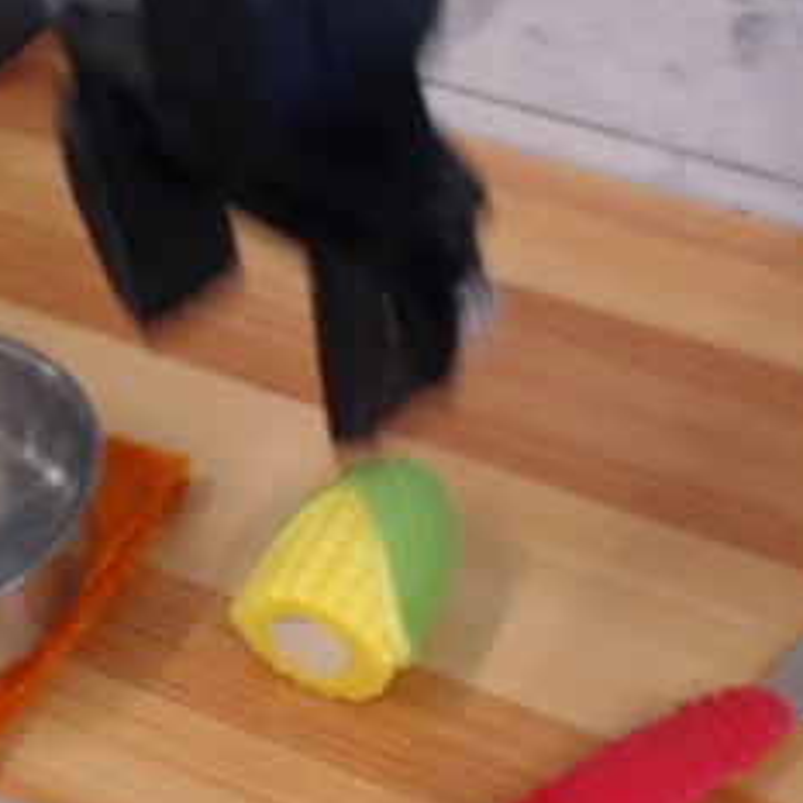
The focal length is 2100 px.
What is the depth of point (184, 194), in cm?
40.3
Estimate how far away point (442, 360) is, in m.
0.388
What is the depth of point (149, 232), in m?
0.401
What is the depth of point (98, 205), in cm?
39.5
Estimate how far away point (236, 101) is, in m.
0.344
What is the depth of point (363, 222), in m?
0.351
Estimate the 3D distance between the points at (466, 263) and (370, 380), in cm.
2.9
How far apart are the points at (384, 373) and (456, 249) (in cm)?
3.0
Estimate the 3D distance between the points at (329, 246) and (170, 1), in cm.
5.1
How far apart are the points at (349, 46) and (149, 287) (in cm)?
7.8
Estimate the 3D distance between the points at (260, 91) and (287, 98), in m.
0.007
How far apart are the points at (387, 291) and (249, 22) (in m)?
0.051
